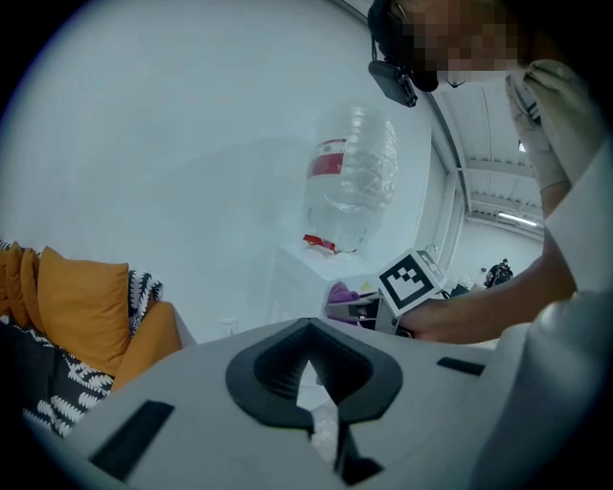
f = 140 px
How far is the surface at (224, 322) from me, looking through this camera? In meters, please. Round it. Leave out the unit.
0.59
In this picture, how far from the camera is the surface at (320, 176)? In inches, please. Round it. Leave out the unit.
15
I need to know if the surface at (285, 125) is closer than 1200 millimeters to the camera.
yep
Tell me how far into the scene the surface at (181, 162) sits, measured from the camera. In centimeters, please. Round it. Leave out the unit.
38
